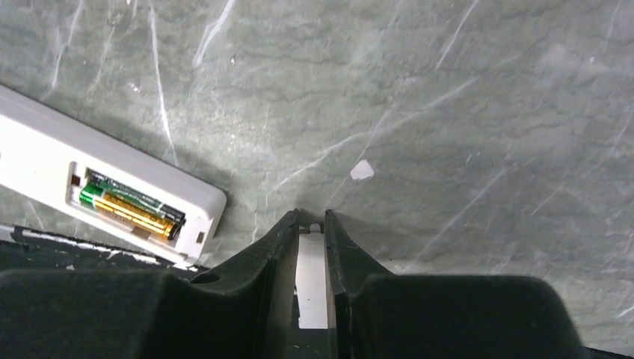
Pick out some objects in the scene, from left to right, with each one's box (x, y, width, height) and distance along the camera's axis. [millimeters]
- white remote control: [0, 87, 227, 178]; 131 mm
- battery: [79, 183, 100, 58]; 140 mm

